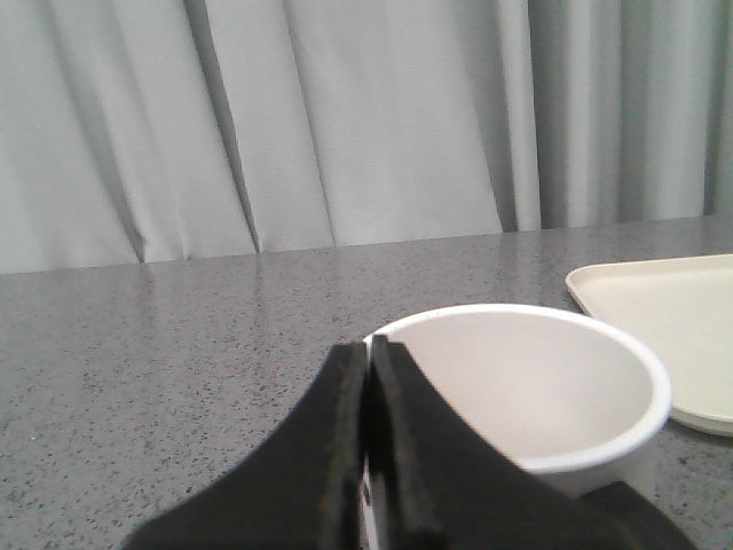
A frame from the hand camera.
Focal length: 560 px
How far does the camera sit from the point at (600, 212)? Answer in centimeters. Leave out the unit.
65.0
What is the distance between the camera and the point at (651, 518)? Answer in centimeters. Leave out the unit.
12.4
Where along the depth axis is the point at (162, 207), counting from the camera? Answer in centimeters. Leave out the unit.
65.2
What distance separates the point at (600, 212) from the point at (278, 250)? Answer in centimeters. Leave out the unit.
37.4
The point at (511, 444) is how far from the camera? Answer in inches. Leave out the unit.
8.2
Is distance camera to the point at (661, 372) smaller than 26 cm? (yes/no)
Yes
